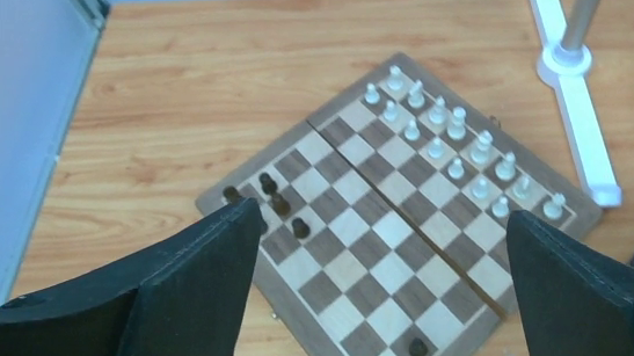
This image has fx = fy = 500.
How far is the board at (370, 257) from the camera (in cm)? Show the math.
Actual size ~ 29.0 cm
Endpoints: (285, 322), (519, 144)
Apparent size = sqrt((519 - 285)**2 + (322 - 144)**2) = 294 px
Depth = focal length * actual size / apparent size = 500 * 29.0 / 294 = 49.3 cm
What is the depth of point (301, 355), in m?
0.450
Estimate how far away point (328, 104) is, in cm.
55.9
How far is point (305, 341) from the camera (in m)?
0.432
